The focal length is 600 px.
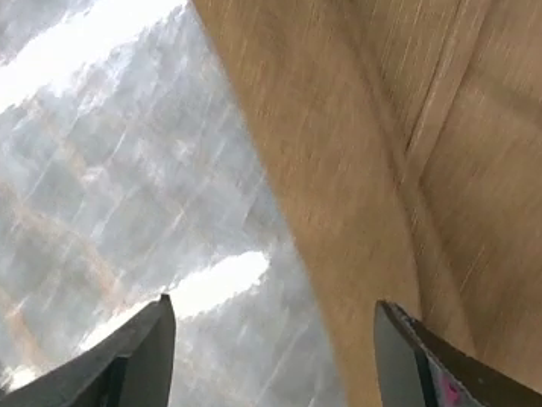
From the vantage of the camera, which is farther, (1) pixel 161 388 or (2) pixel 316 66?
(2) pixel 316 66

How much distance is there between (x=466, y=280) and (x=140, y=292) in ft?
0.405

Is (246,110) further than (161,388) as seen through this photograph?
Yes

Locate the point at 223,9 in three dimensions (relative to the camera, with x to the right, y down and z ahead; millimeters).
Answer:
(-15, -63, 197)

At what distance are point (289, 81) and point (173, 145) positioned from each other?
4.8 centimetres

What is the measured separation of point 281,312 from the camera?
226 mm

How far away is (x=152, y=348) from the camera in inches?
4.84

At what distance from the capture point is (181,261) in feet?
0.736

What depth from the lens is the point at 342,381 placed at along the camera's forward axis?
217mm

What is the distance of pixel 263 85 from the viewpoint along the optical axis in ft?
0.655

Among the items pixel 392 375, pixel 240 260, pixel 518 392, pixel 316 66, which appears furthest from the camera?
pixel 240 260

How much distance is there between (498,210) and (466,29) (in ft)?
0.209

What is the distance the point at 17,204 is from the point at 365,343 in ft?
0.455

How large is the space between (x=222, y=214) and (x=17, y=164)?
78 mm

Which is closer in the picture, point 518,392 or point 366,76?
point 518,392

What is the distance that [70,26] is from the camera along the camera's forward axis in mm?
209

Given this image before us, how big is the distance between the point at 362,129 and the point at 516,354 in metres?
0.106

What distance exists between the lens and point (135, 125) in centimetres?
21.5

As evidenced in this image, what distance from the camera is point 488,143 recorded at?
0.678 ft

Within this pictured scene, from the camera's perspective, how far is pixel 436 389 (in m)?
0.093

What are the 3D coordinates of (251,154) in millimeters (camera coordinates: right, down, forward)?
(-7, -17, 214)

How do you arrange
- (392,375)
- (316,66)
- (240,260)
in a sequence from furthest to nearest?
(240,260) → (316,66) → (392,375)

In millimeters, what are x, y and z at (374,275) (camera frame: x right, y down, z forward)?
(36, 25, 204)
